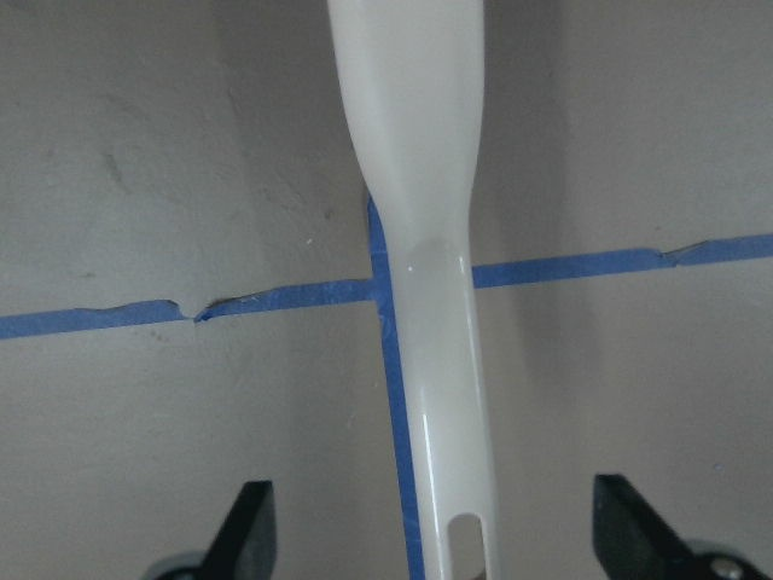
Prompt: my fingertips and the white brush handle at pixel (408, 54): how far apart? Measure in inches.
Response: 4.7 in.

